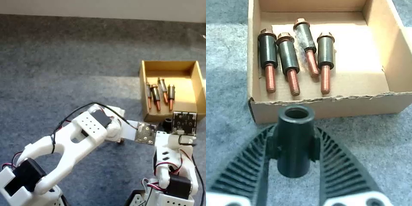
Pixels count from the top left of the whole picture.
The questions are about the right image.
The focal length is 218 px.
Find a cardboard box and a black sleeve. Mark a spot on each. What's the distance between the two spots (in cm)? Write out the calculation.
Cardboard box: at (339, 103), depth ≈ 18.6 cm
Black sleeve: at (296, 140), depth ≈ 10.6 cm
Difference across the image ≈ 3.6 cm
Depth difference = 18.6 - 10.6 = 8.0 cm
Distance = √(difference across the image² + depth difference²) = √(3.6² + 8.0²) = 8.8 cm
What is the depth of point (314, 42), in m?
0.248
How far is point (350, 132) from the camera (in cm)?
21.5
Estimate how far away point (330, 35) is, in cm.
24.8
